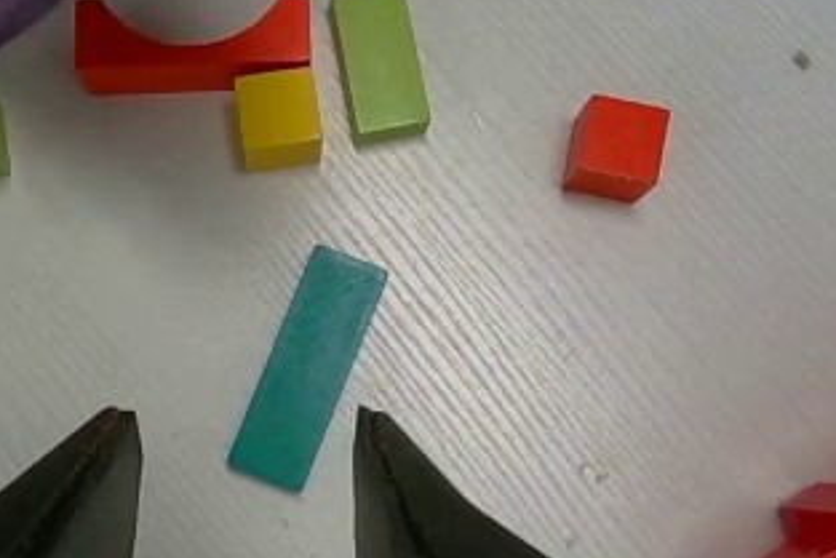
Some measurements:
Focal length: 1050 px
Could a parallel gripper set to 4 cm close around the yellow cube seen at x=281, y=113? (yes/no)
yes
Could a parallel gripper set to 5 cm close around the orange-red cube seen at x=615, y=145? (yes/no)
yes
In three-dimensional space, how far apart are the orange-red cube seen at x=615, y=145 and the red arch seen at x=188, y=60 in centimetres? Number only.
13.7
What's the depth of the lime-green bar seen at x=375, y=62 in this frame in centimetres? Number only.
34.2
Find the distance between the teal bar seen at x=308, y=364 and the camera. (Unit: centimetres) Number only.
33.2
